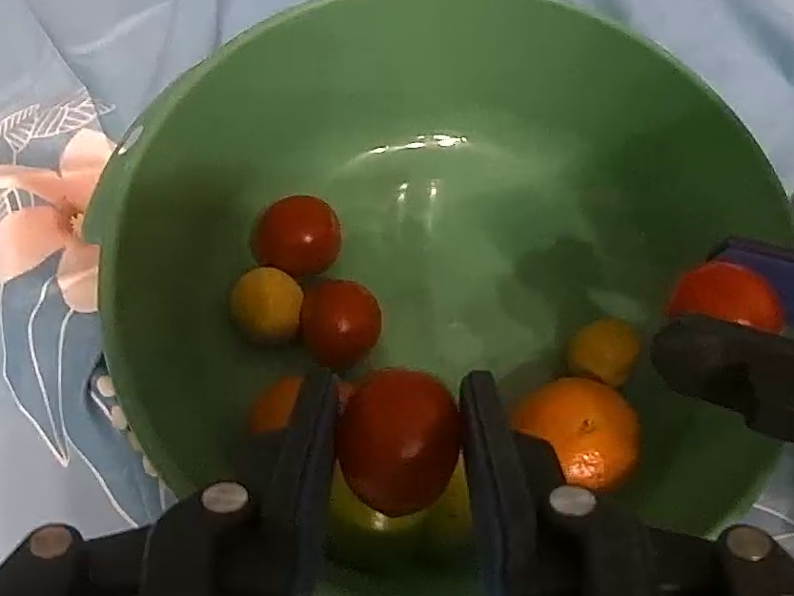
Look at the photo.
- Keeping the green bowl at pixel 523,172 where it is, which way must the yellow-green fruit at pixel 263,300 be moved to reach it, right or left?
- Right.
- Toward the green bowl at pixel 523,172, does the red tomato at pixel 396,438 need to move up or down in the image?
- Up.
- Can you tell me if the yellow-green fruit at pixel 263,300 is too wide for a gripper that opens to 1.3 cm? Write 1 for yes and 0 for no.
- 1
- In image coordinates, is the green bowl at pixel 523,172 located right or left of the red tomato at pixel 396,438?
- Right.
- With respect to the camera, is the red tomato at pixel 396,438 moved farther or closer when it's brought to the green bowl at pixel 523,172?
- Farther.
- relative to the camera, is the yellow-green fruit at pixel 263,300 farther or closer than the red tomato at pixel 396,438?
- Farther.
